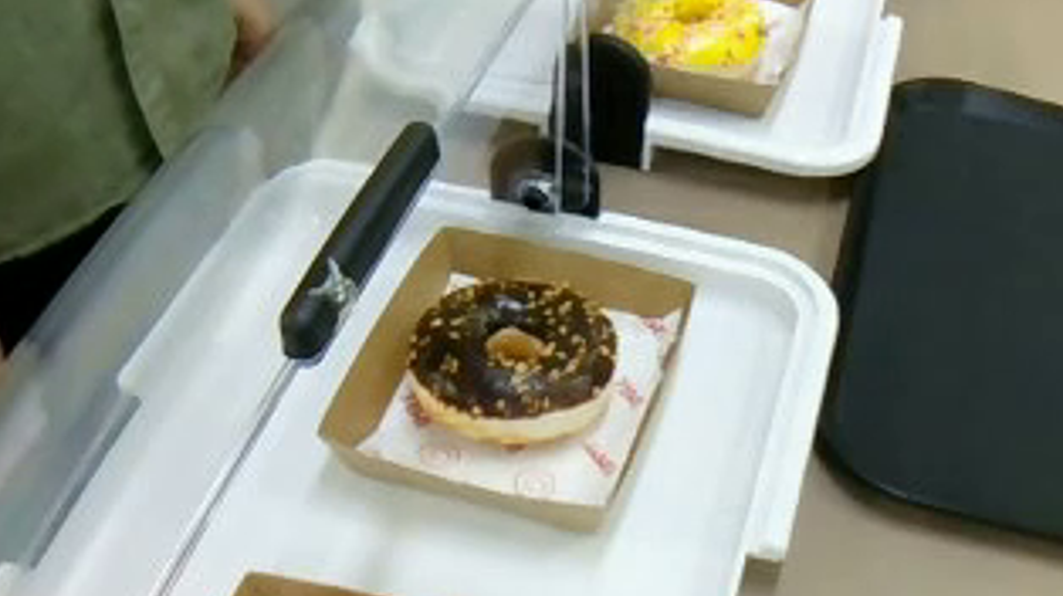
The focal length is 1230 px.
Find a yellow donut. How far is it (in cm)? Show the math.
Location: (685, 18)
Endpoints: (611, 22), (763, 22)
Size in pixels = 763 - 611 = 152 px
Actual size ≈ 9.3 cm
Depth = focal length × actual size / size in pixels = 1230 × 9.3 / 152 = 75.3 cm
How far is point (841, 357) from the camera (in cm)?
59.1
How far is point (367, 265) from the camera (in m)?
0.322
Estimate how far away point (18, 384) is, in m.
0.328
